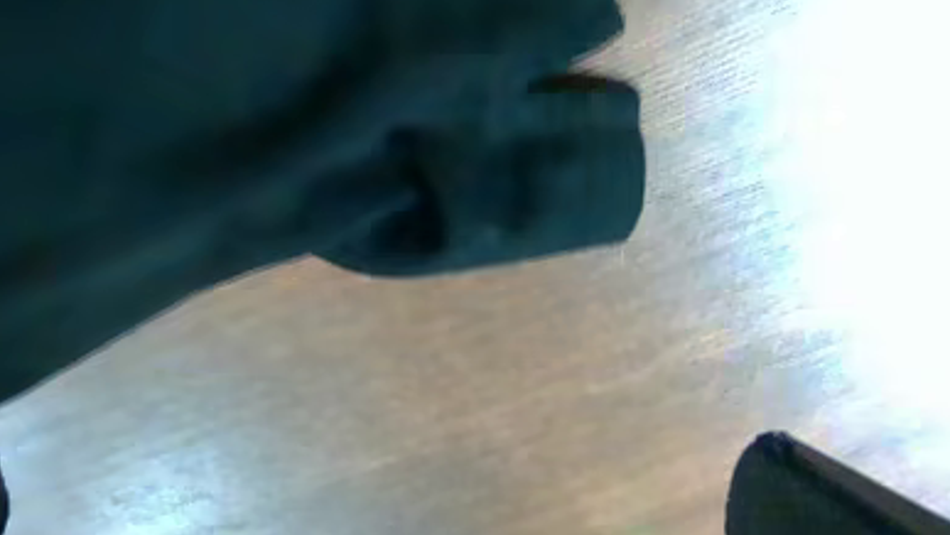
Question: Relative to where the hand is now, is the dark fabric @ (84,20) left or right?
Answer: left

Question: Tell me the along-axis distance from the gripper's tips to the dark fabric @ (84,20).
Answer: 16.8 cm

